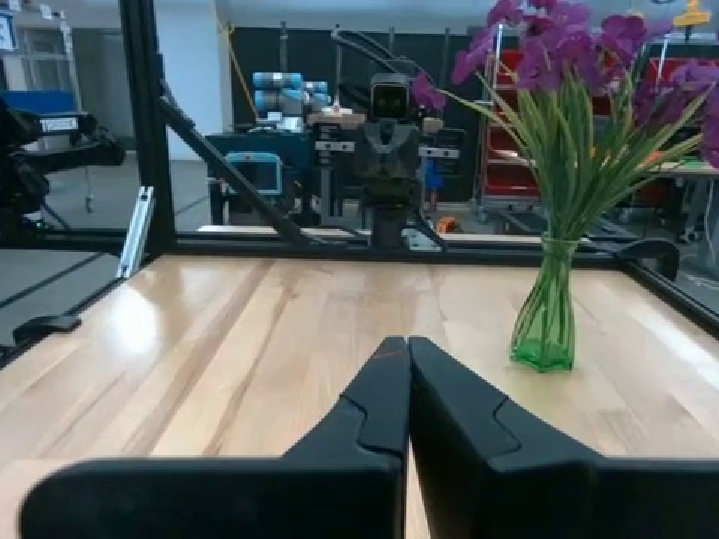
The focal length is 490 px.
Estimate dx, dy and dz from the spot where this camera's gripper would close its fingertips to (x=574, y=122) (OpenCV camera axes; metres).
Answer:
(0.161, -0.137, 0.276)

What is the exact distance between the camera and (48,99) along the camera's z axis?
3.728 metres

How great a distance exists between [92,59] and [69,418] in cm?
514.9

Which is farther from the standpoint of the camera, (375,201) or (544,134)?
(375,201)

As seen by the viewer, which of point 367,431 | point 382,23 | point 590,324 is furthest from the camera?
point 382,23

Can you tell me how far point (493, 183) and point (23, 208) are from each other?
4239mm

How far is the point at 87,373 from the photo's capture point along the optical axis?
1.434ft

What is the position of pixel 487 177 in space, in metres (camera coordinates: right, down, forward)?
(1.202, -0.864, 4.542)

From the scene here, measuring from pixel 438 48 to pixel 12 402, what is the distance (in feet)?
16.269

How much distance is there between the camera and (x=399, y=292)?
0.643m

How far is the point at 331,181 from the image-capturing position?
2.860 m

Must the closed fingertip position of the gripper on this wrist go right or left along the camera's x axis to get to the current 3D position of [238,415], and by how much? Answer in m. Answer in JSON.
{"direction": "left", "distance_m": 0.108}

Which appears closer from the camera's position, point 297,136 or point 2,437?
point 2,437

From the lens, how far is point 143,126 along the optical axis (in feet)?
2.305

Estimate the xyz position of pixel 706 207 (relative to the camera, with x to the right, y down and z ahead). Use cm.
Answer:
(263.7, -47.3, 363.5)

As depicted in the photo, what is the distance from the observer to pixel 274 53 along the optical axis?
4.572 m

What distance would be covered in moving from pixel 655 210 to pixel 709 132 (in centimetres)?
467.3

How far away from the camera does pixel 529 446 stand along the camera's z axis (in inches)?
2.38

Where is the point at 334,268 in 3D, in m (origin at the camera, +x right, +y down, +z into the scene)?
(-0.037, -0.001, 0.728)

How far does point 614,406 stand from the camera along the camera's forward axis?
0.409m

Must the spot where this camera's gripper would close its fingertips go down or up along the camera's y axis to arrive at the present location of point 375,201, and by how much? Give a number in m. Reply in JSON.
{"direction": "up", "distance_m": 0.123}

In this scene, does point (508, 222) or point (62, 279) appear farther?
point (62, 279)

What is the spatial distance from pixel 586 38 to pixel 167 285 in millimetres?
551

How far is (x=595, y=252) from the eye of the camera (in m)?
0.769

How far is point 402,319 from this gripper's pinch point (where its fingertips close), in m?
0.457

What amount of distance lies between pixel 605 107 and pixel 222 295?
46.8 centimetres

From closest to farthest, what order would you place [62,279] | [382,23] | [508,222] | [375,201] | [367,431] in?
[367,431] < [375,201] < [508,222] < [62,279] < [382,23]
